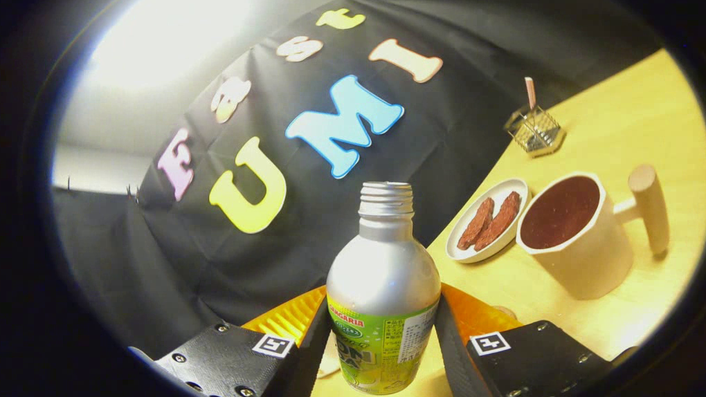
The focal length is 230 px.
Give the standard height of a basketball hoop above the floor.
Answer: 10 feet (about 3.05 metres)
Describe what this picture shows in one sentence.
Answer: A gripper holds a silver bottle with a green label above a light wooden table with a mug and a plate of food, in front of a black cloth backdrop with colourful letters.
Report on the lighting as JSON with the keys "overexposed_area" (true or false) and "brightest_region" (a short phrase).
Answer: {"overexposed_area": true, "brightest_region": "upper left"}
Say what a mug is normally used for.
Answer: A mug is normally used for drinking hot drinks such as coffee or tea.
Can you measure the small white oval plate near [455, 250] to the silver aluminium bottle near [383, 269]? I need it in inches.
Answer: 10.9 in.
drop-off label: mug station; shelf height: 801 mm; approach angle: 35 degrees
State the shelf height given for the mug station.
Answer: The shelf height for the mug station is 801 mm.
